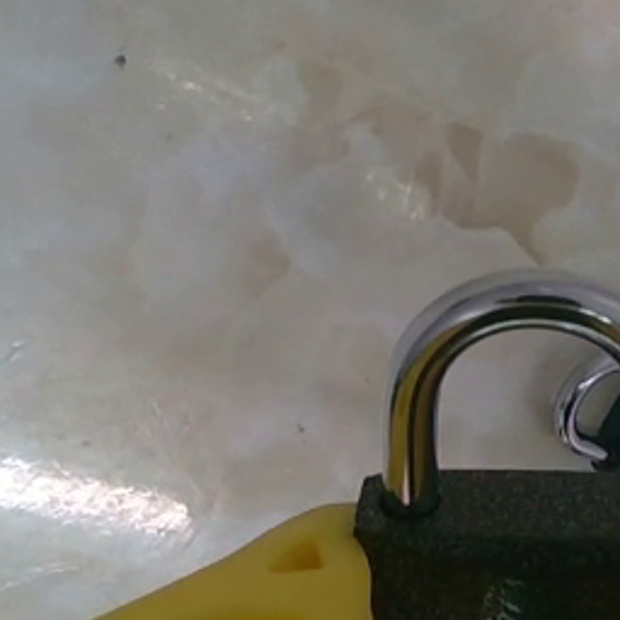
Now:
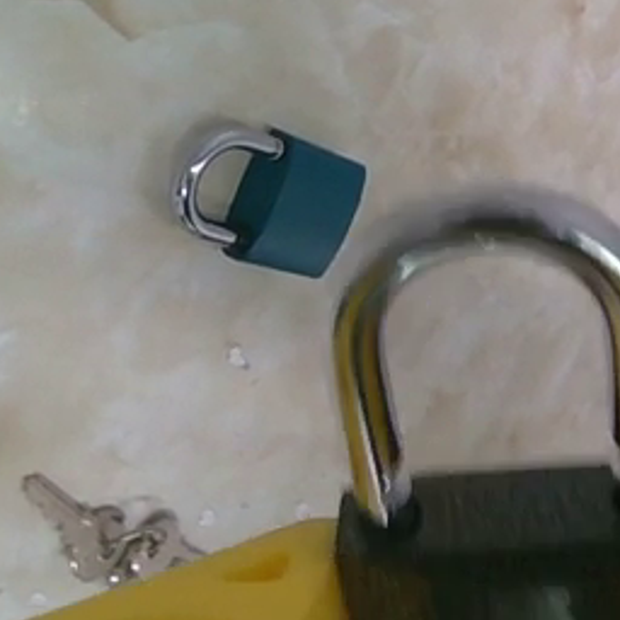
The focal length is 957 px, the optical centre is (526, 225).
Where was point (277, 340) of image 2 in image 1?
out of view
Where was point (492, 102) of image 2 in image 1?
out of view
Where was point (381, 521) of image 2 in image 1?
on the gripper
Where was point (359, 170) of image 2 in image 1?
out of view
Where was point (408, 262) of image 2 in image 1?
moved
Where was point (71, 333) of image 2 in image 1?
hidden
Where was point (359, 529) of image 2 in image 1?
on the gripper
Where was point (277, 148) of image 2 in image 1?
out of view
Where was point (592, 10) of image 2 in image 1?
out of view
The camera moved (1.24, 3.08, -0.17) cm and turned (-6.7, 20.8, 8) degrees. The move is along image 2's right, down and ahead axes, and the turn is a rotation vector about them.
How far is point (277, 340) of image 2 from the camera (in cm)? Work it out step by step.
Match in image 1: out of view, so can't triangulate
Estimated depth ≈ 29.7 cm
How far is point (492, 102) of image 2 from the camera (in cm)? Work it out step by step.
Match in image 1: out of view, so can't triangulate
Estimated depth ≈ 35.7 cm
